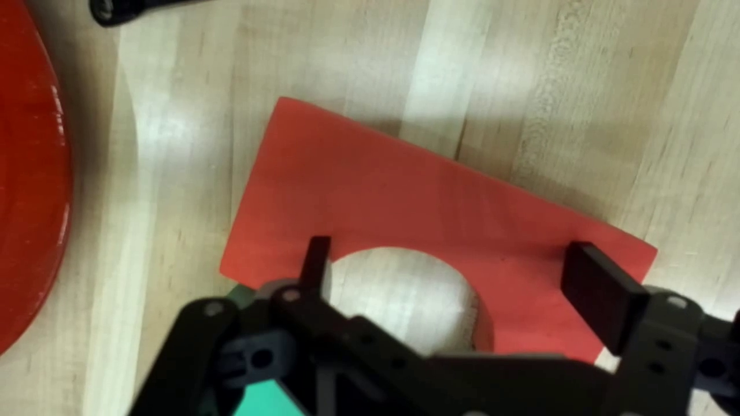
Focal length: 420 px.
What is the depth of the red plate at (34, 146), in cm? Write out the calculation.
Physical span ≈ 12.5 cm
Opposite edges: (35, 29), (35, 315)
Apparent span = 315 - 29 = 286 px
Distance = focal length * physical span / apparent span = 420 * 12.5 / 286 = 18.4 cm
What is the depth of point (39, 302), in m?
0.192
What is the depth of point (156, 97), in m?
0.197
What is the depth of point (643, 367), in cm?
8.3
